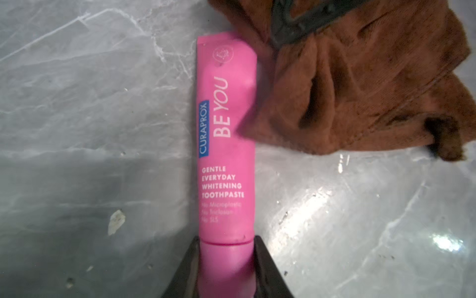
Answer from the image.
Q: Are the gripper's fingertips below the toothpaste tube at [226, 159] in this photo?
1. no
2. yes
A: 2. yes
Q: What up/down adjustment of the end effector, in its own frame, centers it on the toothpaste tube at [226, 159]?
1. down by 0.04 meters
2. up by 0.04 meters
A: 2. up by 0.04 meters
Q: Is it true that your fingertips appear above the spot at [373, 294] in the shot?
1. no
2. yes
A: 2. yes
